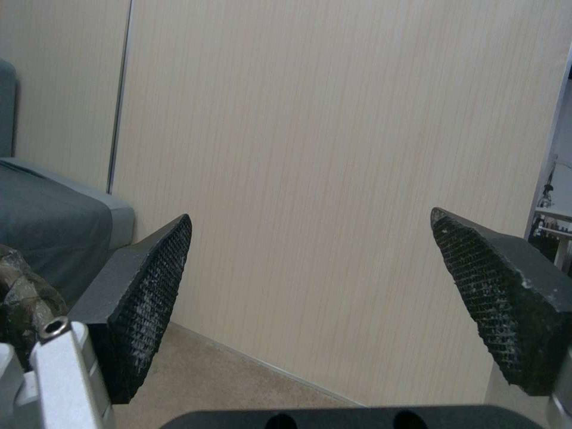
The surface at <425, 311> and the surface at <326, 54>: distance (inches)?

~25.8in

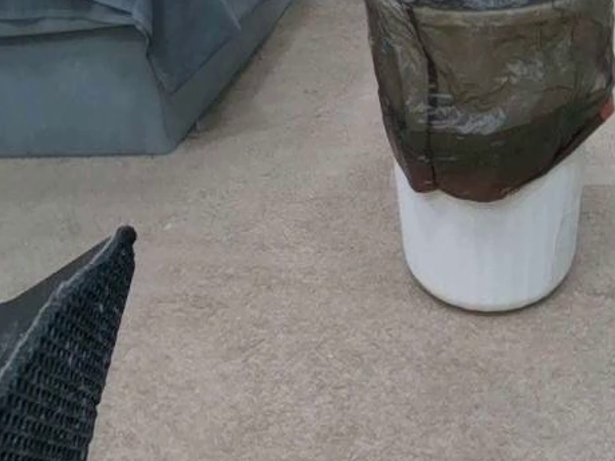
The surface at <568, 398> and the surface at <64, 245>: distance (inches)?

~26.3in

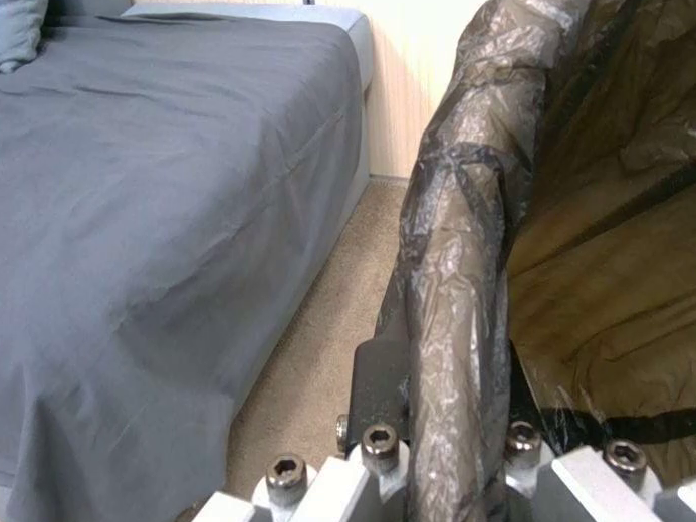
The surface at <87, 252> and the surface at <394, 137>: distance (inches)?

~29.0in

